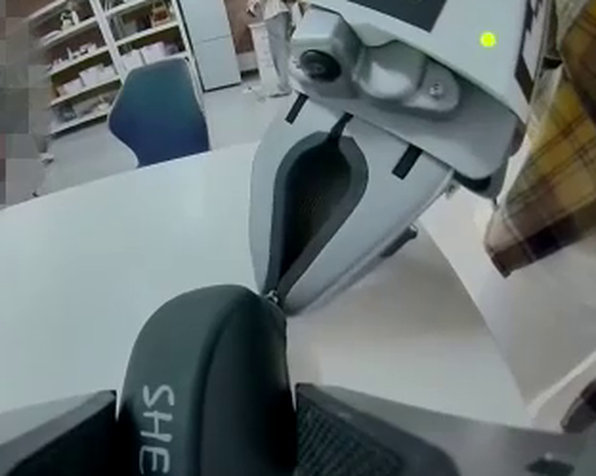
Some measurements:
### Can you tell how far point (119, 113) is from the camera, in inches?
38.2 in

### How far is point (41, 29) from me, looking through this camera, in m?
2.425 m

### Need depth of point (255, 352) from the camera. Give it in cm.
11.0 cm

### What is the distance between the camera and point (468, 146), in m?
0.103 m

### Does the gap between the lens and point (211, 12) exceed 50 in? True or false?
true

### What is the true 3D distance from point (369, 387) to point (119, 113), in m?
1.257 m

